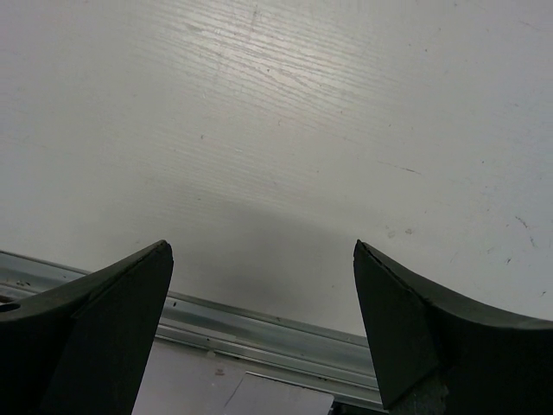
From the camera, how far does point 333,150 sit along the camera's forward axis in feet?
0.90

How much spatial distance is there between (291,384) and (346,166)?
8.19 inches

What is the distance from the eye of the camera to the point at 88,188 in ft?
0.88

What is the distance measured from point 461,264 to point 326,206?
5.34 inches

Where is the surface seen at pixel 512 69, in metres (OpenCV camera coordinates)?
(0.187, -0.114, 0.266)

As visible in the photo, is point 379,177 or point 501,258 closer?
point 379,177

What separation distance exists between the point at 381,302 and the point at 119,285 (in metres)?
0.08

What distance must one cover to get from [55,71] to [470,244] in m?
0.36

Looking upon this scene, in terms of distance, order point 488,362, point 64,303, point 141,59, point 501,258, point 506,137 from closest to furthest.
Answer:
point 488,362 → point 64,303 → point 141,59 → point 506,137 → point 501,258

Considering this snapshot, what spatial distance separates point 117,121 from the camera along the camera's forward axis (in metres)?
0.26

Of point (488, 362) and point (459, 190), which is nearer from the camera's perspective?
point (488, 362)

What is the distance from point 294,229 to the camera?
11.24 inches

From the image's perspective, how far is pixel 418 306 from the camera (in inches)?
3.28

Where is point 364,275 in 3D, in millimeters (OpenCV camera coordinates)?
(35, 25, 134)

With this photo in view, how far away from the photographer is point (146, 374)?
0.998ft

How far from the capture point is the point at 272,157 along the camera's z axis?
0.891 ft

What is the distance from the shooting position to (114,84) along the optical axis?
0.25 meters
